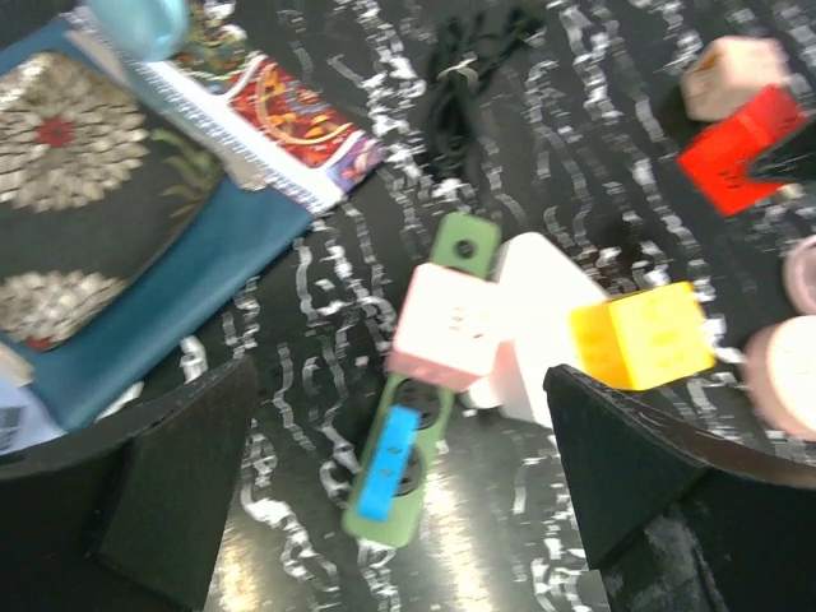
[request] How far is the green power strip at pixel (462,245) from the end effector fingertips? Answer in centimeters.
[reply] 25.1 cm.
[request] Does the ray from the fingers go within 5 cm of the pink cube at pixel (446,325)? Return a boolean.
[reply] False
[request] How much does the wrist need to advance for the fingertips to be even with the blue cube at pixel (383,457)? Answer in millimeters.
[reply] 33 mm.
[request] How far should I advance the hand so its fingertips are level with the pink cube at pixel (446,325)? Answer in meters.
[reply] 0.105 m.
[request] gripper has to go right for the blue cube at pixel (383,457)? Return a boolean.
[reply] False
